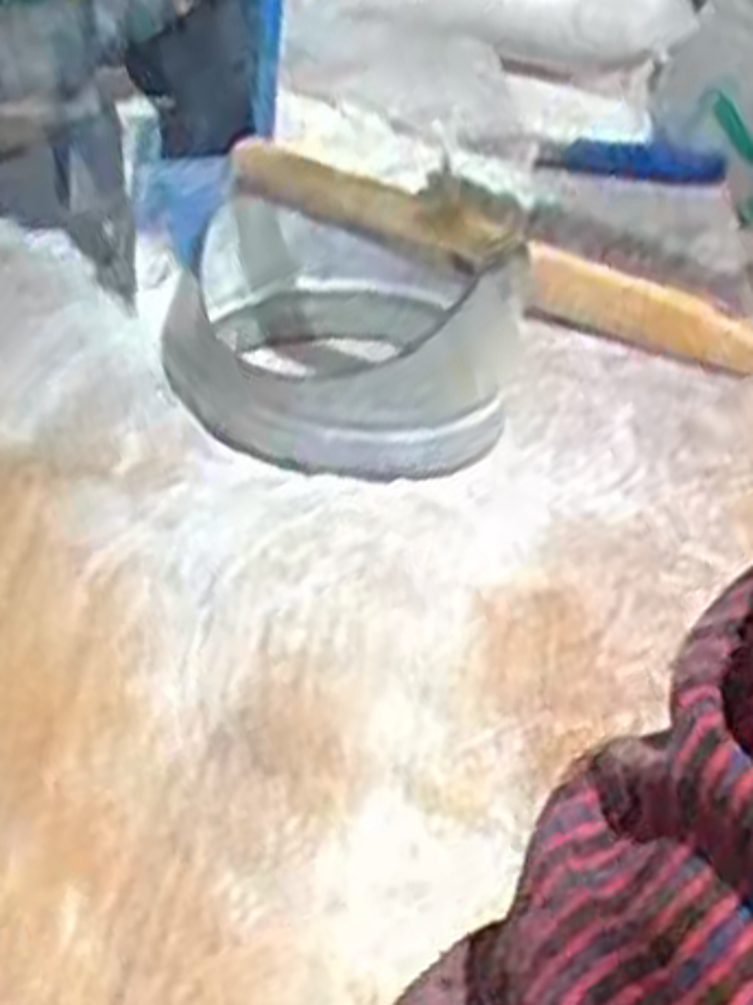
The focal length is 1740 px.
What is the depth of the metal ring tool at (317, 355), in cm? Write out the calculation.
Edges: (166, 308), (508, 391)
Real size across the line of sight ≈ 18.2 cm
Apparent size = √((508 − 166)² + (391 − 308)²) = 352 px
Depth = focal length × real size ÷ apparent size = 1740 × 18.2 ÷ 352 = 90.0 cm
